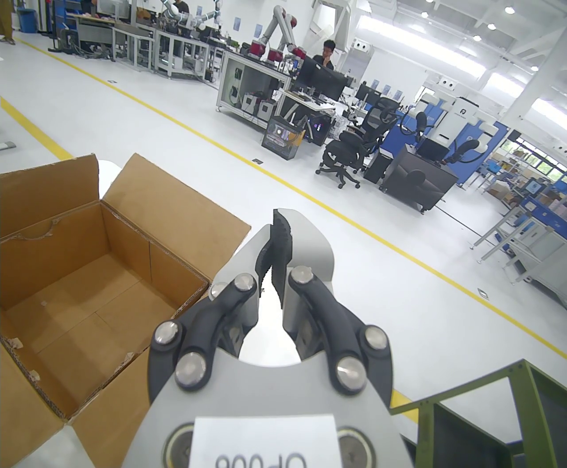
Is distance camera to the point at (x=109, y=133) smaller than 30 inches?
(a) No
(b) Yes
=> (a)
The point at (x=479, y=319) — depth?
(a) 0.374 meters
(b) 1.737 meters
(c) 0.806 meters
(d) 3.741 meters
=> (b)
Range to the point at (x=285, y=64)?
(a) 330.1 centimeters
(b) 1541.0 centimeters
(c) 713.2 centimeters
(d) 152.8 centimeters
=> (a)
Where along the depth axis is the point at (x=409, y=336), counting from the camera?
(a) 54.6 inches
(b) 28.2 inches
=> (a)
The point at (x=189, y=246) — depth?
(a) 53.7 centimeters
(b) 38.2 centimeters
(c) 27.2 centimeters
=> (b)
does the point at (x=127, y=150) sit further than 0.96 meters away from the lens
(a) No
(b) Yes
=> (b)
